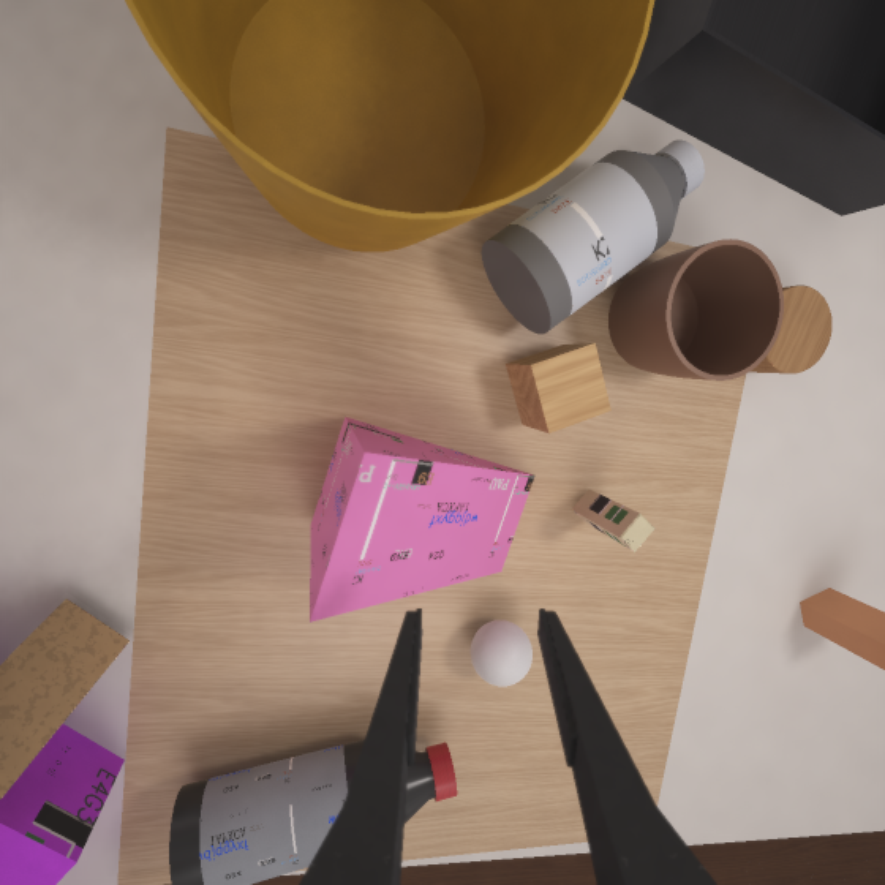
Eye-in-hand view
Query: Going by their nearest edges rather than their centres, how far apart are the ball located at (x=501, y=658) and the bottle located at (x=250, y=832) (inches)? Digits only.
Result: 1.8
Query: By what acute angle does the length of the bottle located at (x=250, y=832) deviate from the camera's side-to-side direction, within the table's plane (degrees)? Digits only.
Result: 6
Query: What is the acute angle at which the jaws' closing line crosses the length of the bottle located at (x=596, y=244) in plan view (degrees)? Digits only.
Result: 35
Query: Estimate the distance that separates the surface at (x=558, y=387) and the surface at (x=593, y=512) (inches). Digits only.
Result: 3.5
